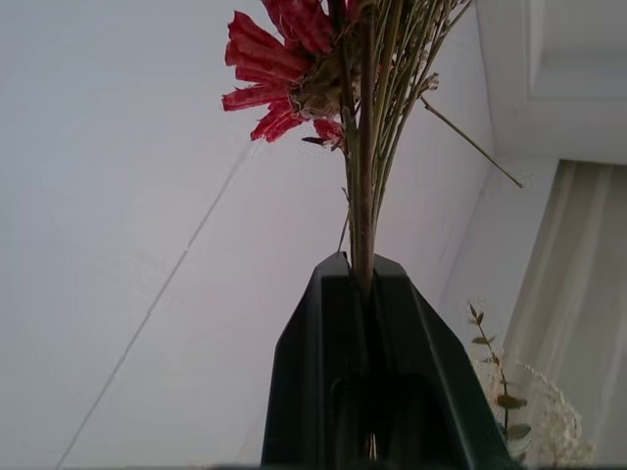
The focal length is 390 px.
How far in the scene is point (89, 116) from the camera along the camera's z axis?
17.44 inches

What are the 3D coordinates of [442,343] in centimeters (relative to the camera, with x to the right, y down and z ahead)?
(2.2, 1.8, 6.6)

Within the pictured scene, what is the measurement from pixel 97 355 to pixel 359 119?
58.6 centimetres

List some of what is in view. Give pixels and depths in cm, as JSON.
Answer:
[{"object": "red-magenta flower", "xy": [279, 68], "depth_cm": 10.5}]

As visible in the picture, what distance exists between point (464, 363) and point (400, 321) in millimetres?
13

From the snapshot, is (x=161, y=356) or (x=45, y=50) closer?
(x=45, y=50)

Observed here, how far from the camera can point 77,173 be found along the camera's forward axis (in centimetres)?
45.5

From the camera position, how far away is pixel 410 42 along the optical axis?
3.59 inches

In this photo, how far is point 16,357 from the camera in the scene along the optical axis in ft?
1.50

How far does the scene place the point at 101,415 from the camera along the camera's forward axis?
0.57 metres

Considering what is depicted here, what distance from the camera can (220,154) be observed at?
60.3cm

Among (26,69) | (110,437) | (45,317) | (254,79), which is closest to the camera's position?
(254,79)

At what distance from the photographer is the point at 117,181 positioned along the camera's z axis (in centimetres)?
49.5

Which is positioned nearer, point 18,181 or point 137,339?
point 18,181

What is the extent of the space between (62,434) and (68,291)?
0.672ft

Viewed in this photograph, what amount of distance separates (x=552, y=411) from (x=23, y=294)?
0.54 metres

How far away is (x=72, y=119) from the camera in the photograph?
431 millimetres

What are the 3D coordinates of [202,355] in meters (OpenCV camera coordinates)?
(-0.204, 0.216, 0.713)
